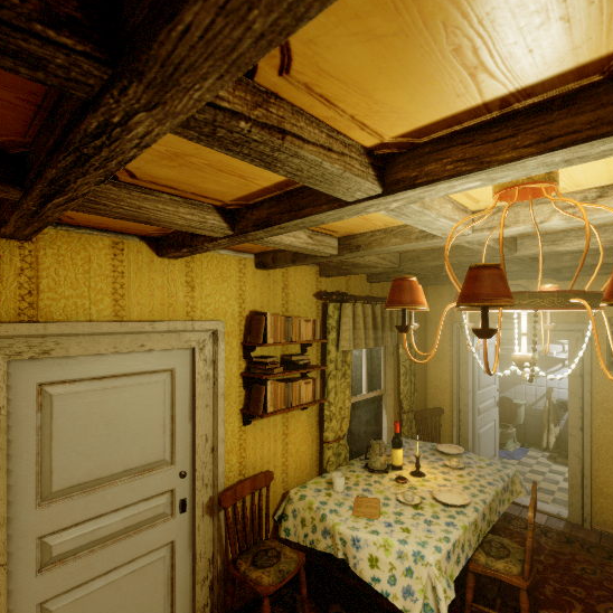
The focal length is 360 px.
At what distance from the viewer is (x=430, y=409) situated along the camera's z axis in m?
4.97

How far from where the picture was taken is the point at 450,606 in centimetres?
290

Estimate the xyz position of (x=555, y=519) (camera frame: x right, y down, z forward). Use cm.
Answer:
(293, 252, 424)

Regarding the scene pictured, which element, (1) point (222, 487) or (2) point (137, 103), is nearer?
(2) point (137, 103)

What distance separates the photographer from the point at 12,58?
58 cm

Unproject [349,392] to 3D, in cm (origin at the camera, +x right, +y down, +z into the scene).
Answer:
(44, 90, 370)

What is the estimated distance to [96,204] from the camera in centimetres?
135

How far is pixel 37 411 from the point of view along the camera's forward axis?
1950mm

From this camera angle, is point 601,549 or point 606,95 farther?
point 601,549

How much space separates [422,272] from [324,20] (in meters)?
2.98

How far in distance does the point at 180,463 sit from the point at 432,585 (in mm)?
1833

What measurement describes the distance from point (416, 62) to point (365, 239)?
152 centimetres

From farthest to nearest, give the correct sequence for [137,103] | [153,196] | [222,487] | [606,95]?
[222,487]
[153,196]
[606,95]
[137,103]

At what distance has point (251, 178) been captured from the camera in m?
1.39

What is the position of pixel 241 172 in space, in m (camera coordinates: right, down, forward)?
(-0.25, -0.49, 1.33)

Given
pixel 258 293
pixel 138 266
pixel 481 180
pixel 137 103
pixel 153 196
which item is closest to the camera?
pixel 137 103

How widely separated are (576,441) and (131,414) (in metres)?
4.74

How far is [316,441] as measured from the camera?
11.7 ft

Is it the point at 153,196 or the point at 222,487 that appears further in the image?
the point at 222,487

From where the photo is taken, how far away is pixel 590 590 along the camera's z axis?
3121mm

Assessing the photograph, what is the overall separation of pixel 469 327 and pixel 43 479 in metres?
2.48

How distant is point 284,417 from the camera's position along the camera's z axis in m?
3.25

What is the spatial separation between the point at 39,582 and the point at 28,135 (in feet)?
7.65
